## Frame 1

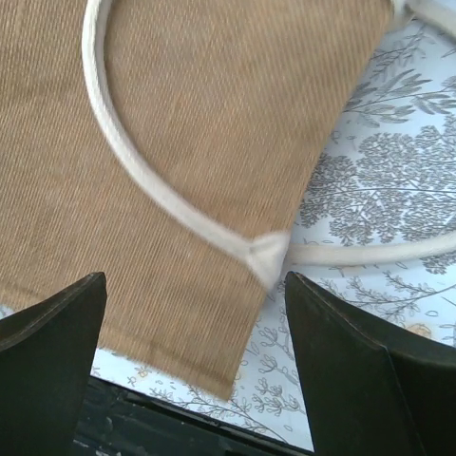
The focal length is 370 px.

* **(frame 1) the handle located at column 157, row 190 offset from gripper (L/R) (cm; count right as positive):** -2.2
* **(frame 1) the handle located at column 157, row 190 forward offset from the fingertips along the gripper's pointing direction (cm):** 7.5
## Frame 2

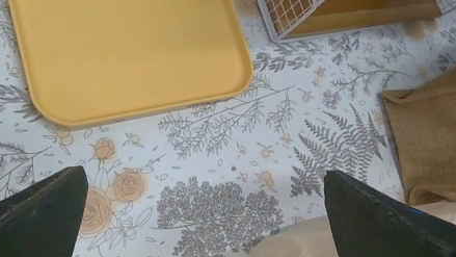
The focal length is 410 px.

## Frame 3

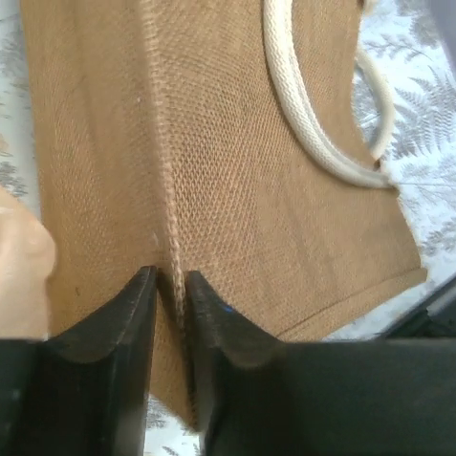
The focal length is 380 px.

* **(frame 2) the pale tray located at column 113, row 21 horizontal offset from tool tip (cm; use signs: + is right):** -9.1
